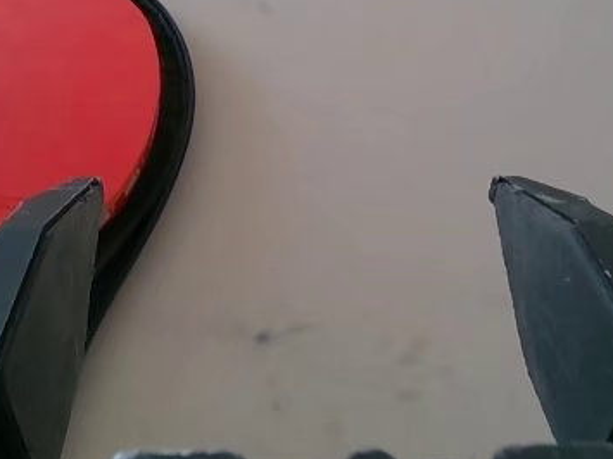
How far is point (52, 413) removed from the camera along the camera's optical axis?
91mm

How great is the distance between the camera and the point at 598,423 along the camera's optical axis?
0.092 metres

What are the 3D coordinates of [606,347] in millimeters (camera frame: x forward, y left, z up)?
(90, -37, -15)

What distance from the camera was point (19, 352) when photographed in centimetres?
7.9

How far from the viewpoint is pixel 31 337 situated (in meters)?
0.083

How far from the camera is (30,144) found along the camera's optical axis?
0.229 m

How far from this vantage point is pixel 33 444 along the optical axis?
8.4 centimetres

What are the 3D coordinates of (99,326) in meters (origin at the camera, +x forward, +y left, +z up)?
(0.214, 0.066, -0.031)

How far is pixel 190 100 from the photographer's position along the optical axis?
0.257 meters

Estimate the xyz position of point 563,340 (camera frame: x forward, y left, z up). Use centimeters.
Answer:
(10.2, -3.6, -1.6)

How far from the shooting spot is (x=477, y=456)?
208mm

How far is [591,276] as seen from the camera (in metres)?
0.095
